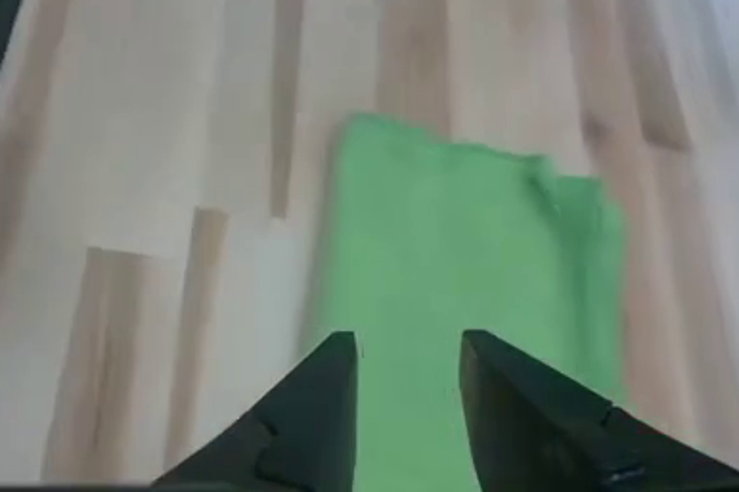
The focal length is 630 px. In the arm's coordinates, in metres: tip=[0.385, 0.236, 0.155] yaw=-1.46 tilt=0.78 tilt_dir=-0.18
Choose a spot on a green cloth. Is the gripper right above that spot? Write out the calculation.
Green cloth: at (471, 299)
Where the gripper would land: (267, 435)
Offset right in the image: about 0.097 m
Offset up in the image: about 0.066 m
Image right, in the arm's axes = (cos(yaw), sin(yaw)) = (cos(-1.46), sin(-1.46)) = (0.111, -0.994)
Image up, in the arm's axes = (-sin(yaw), cos(yaw)) = (0.994, 0.111)
Move = offset right * image right + offset up * image up = 0.097 * (0.111, -0.994) + 0.066 * (0.994, 0.111) = (0.076, -0.089) m
Target = tip + move = (0.385, 0.236) + (0.076, -0.089) = (0.461, 0.147) m
Distance to move = sqrt(0.076^2 + (-0.089)^2) = 0.117 m
Lined up (within 0.02 m)? 0.117 >= 0.02, so no
